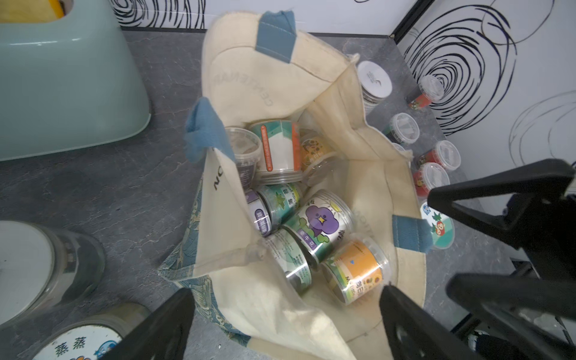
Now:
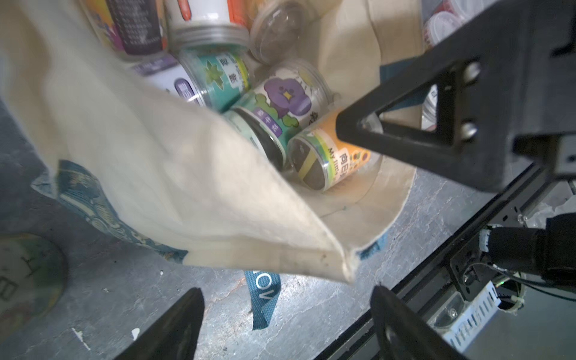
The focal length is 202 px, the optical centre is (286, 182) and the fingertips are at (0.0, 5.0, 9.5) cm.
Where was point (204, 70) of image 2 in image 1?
[274, 198]
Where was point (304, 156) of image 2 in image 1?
[329, 277]
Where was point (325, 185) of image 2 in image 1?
[346, 302]
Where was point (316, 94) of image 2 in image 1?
[343, 218]
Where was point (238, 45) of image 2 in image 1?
[295, 181]
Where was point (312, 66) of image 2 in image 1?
[340, 199]
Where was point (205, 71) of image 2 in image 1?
[275, 199]
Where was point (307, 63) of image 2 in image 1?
[336, 196]
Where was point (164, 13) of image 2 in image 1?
[256, 167]
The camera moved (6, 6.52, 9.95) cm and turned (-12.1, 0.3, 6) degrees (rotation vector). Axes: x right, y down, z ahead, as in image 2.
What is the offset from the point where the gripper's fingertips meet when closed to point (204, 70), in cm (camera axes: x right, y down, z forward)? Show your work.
In image 1: (274, 198)
Lens distortion: small, but non-square pixels can throw off triangulation
Estimated depth ≈ 19.2 cm
Right of the camera ≈ -7.7 cm
Down from the camera ≈ -9.9 cm
Offset = (right, down, depth) - fingertips = (-7.7, -9.9, 19.2) - (0.0, 5.0, 9.5) = (-7.7, -14.9, 9.7) cm
Between the fingers? no
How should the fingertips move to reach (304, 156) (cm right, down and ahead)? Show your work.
In image 1: (329, 277)
Lens distortion: small, but non-square pixels can throw off triangulation
Estimated depth ≈ 16.4 cm
Right of the camera ≈ 1.5 cm
Down from the camera ≈ -1.9 cm
Offset = (right, down, depth) - fingertips = (1.5, -1.9, 16.4) - (0.0, 5.0, 9.5) = (1.5, -6.9, 6.9) cm
Between the fingers? no
